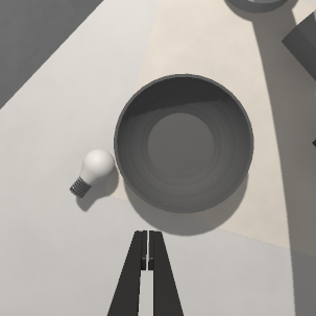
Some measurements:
Which direction, up or down in its own view, must the hand go to point right at the bowl at x=184, y=143? Tell me briefly.
Up in the wrist-cam view.
Where does the bowl at x=184, y=143 sit, left or right, with respect to the gripper? Tell me briefly.
Right!
For this image, determine the depth of the bowl at x=184, y=143. Answer in metres. Answer in a sentence.
That's 0.273 m.
